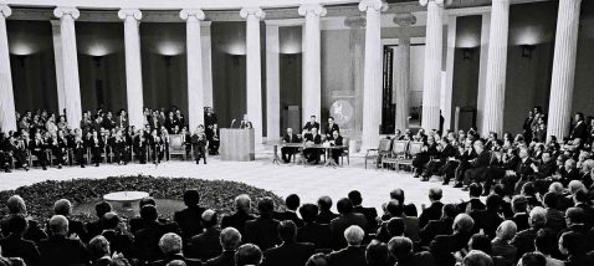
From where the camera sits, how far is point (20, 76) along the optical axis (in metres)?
22.1

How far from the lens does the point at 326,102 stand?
23255 mm

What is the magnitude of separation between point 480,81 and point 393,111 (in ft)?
14.9

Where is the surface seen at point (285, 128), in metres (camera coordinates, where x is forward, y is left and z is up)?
(23.58, 0.55, 0.21)

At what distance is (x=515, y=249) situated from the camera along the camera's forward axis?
5462mm

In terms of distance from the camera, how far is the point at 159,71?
23572mm

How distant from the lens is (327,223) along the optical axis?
275 inches

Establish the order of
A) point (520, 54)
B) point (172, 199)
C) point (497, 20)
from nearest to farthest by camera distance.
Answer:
point (172, 199)
point (497, 20)
point (520, 54)

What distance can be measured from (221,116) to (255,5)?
6.73 metres

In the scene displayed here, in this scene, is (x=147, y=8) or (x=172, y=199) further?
(x=147, y=8)

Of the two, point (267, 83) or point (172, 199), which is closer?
point (172, 199)

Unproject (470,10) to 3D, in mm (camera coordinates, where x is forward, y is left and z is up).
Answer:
(20003, -6825, 4825)

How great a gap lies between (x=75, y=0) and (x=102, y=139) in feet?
18.0

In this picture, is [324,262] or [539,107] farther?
[539,107]

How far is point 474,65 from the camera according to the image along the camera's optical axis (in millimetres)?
20512

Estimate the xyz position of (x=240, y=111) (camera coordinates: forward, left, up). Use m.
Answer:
(24.38, 2.71, 1.04)

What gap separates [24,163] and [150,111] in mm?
5492

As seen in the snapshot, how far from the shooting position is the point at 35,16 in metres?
21.4

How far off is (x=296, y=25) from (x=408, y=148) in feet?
29.7

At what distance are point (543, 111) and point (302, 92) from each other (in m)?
10.1

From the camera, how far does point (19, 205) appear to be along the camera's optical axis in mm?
6465

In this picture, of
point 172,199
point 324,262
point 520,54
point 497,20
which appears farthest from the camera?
point 520,54

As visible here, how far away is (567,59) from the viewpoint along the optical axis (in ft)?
46.1
